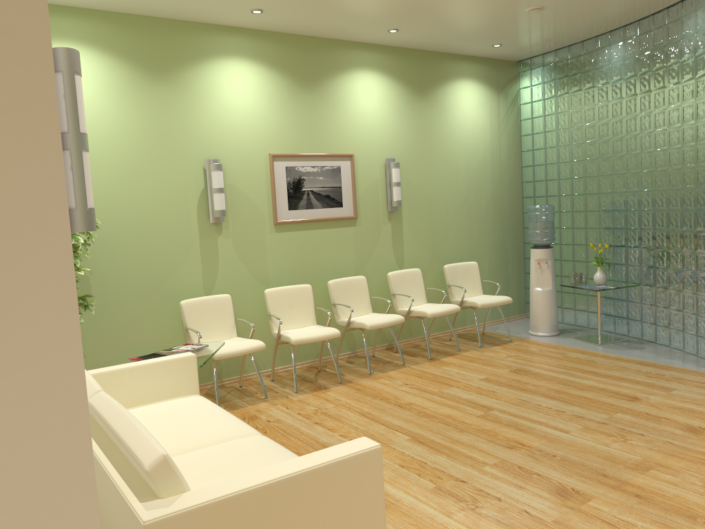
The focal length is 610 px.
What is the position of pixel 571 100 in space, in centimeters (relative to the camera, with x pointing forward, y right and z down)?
(723, 260, -194)

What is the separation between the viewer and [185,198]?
552 cm

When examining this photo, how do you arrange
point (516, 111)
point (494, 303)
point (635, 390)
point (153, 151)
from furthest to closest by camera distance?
1. point (516, 111)
2. point (494, 303)
3. point (153, 151)
4. point (635, 390)

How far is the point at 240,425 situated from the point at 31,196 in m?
2.24

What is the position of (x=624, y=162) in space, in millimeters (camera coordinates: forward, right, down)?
(6623, 2954, -1109)

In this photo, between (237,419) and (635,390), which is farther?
(635,390)

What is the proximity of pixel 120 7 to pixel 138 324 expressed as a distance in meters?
2.66

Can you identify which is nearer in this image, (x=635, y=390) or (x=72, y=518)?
(x=72, y=518)

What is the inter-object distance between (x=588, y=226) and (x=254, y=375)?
4211 millimetres

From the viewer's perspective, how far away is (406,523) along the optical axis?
3100mm

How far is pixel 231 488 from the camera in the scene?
1954 mm

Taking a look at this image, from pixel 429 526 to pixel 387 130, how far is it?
15.2ft

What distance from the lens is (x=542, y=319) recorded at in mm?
7028

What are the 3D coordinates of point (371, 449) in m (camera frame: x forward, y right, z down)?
(2.22, 0.07, 0.67)

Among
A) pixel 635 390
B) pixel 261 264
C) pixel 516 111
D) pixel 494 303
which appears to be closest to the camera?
pixel 635 390

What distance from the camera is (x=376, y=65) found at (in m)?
6.63

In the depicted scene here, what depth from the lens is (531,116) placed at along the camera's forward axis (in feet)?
25.5

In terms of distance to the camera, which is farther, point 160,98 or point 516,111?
point 516,111

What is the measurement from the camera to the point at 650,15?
6.12 meters

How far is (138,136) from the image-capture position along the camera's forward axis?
207 inches

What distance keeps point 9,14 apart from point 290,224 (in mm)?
4979

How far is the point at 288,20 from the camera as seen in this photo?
5614 mm

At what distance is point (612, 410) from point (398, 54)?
4344 millimetres
